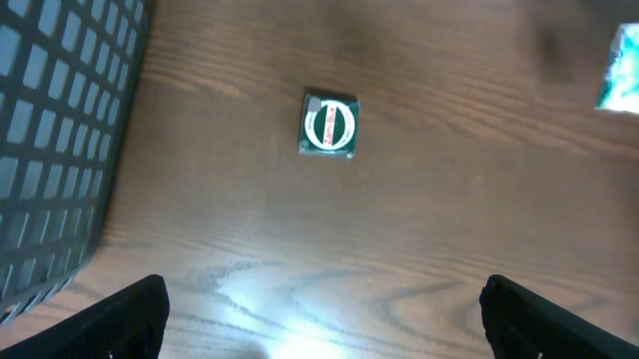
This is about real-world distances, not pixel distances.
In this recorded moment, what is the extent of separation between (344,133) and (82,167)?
25.2 centimetres

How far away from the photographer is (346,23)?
0.398 m

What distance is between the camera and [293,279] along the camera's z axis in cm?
37.1

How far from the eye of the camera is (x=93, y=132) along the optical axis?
28.5 centimetres

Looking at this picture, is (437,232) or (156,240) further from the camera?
(437,232)

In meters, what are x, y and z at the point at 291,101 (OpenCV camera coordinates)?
(-0.037, -0.094, 0.384)

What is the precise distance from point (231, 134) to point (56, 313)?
26.9 cm

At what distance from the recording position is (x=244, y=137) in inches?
14.81

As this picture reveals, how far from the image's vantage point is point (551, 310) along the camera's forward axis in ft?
0.229

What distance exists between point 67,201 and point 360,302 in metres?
0.305

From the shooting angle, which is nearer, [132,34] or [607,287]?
[132,34]

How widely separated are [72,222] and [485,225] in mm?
436

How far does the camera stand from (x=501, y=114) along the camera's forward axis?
40.8cm

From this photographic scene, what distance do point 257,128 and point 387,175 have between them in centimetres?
16.4

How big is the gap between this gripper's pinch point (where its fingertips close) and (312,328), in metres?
0.306

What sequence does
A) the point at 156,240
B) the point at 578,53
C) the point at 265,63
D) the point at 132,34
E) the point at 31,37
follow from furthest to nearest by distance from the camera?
1. the point at 578,53
2. the point at 265,63
3. the point at 156,240
4. the point at 132,34
5. the point at 31,37

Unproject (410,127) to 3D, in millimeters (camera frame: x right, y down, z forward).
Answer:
(108, -65, 396)

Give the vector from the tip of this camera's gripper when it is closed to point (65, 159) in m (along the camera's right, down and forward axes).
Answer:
(-0.201, -0.051, 0.157)

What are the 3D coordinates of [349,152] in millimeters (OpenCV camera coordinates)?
(31, -32, 364)

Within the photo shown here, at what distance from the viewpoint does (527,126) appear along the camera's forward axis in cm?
41.1

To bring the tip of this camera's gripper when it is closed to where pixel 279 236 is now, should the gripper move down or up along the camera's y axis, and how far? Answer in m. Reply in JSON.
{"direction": "down", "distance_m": 0.031}

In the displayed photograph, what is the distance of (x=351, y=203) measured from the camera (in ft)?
1.257

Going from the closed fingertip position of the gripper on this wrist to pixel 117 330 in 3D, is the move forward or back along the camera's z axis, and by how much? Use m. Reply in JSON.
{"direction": "back", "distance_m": 0.022}

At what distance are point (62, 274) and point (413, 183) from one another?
0.367 m

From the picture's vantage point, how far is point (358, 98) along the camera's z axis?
39.2cm

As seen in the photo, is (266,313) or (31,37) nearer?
(31,37)

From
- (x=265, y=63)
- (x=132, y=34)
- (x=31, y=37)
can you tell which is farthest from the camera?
(x=265, y=63)
